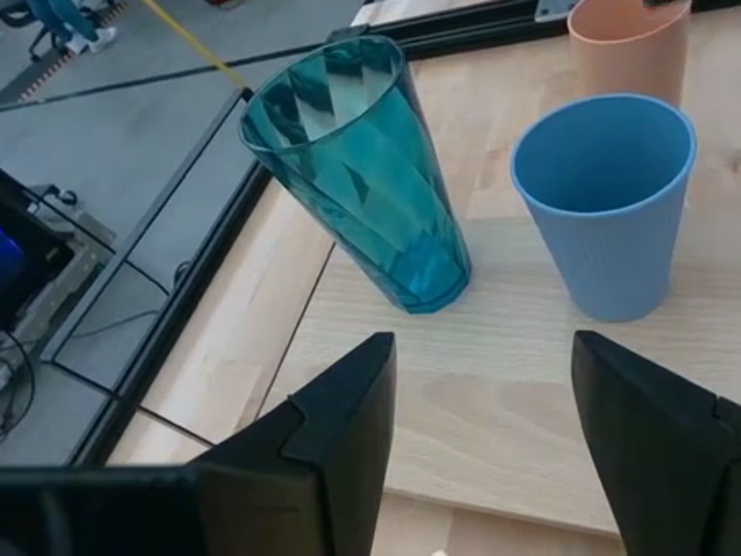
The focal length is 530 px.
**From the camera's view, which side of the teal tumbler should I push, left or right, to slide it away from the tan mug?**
right

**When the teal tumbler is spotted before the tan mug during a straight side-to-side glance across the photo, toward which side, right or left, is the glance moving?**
right

